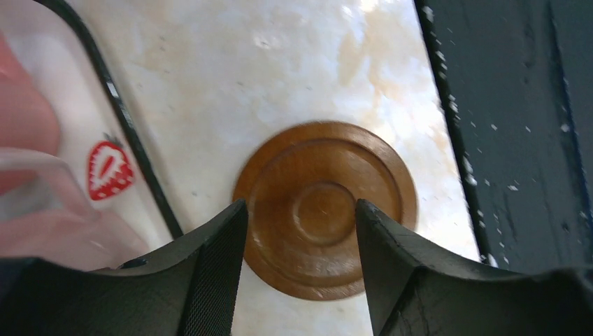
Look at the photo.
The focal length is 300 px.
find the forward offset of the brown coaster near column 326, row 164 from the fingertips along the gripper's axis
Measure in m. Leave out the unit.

0.034

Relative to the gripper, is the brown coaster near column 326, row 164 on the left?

No

